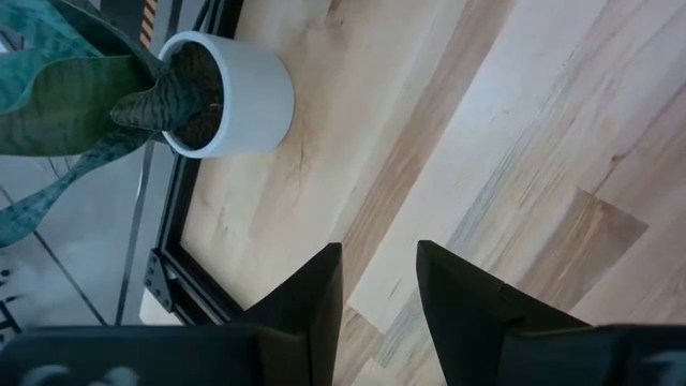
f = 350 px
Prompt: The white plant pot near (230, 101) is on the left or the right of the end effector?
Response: Left.

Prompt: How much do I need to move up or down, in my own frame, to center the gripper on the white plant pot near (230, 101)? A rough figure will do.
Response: Up by 3cm.

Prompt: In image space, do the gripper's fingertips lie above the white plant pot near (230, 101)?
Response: No.

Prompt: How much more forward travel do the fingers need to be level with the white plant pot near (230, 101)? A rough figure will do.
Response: Approx. 17cm.

